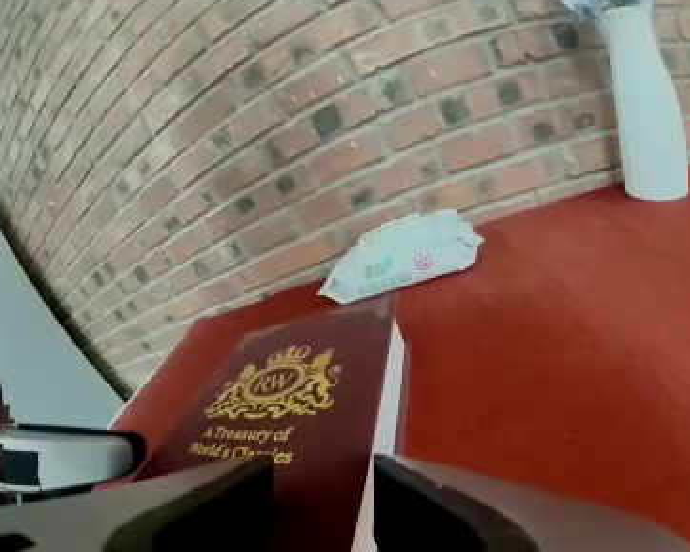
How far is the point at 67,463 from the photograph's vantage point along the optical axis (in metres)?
0.091

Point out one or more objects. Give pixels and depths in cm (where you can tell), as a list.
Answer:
- book (281,391): 13.7 cm
- brick wall (338,44)

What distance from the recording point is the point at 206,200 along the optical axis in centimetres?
49.6

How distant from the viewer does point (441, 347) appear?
0.752 feet

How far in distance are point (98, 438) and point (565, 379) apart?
0.928ft

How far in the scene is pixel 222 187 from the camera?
48.2cm

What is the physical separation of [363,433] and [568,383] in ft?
0.465

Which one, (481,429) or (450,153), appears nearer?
(481,429)

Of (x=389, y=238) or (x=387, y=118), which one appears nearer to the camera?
(x=389, y=238)

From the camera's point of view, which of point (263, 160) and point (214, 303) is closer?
point (263, 160)

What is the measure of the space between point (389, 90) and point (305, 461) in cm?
44.9

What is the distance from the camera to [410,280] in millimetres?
336

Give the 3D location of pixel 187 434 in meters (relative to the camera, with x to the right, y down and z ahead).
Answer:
(-0.089, 0.089, 0.134)

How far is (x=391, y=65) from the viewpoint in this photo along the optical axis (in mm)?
369

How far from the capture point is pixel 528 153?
1.261 feet

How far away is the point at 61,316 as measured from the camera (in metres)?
0.745

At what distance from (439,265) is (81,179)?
76.6cm

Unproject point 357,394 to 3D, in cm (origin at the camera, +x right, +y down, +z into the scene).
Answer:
(0.6, 5.3, 12.1)
